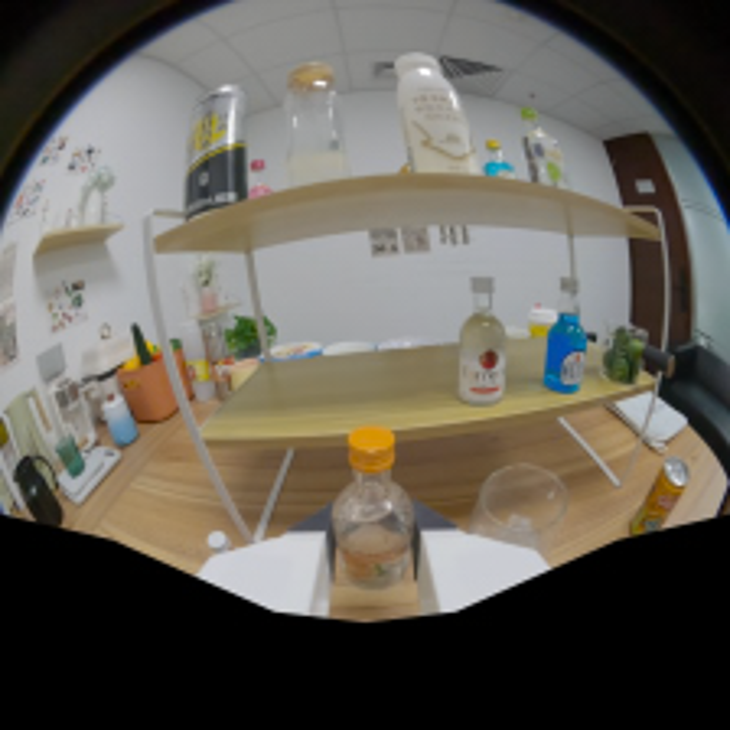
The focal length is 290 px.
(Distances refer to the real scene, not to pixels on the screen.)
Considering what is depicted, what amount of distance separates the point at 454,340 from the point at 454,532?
2090 mm

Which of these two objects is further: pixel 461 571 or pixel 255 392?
pixel 255 392

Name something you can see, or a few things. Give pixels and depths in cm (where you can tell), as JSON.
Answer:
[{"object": "yellow can", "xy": [659, 496]}, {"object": "wooden table", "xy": [164, 506], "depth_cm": 30.9}, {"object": "empty clear glass", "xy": [523, 503]}, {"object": "dark can", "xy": [216, 151], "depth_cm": 14.2}, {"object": "blue bottle", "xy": [565, 347], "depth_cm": 19.2}, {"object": "plant", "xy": [249, 334], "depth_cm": 135.2}]

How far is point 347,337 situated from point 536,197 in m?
1.956

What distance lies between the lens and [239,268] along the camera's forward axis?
1780 mm

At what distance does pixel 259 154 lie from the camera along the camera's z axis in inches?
62.59

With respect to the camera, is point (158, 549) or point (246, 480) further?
point (246, 480)

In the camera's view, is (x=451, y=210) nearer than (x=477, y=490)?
Yes

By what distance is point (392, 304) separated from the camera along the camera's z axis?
1986mm

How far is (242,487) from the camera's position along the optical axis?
36.7 cm

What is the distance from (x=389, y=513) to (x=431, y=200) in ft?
0.645

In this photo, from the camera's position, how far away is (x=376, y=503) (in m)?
0.103

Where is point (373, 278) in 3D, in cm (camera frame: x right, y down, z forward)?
(5.6, -61.8, 192.5)

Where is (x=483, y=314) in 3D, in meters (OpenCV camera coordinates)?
(0.088, -0.039, 0.195)

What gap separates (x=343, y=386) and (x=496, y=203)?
8.65 inches

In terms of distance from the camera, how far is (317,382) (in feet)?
0.978

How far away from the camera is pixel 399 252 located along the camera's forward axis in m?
1.856

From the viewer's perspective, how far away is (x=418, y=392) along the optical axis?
0.818 feet
